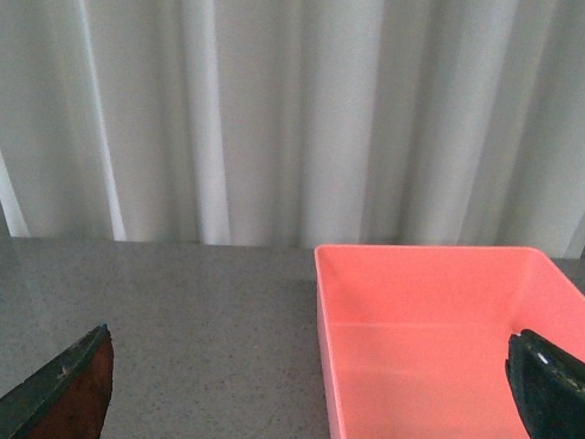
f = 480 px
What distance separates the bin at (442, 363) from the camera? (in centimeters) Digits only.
50.0
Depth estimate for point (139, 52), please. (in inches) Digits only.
23.4
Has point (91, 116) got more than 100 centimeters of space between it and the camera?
No.
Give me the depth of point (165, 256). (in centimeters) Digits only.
67.8
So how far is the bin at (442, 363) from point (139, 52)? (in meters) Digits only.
0.511
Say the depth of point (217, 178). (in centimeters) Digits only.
65.8
